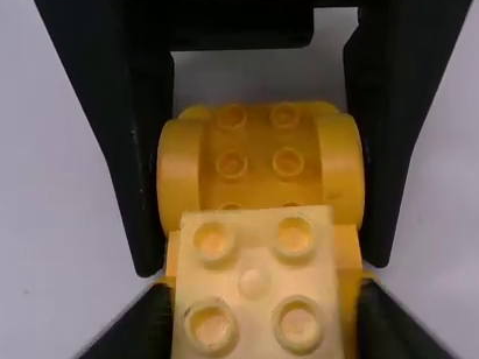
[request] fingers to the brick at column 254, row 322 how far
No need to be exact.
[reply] about 0.01 metres
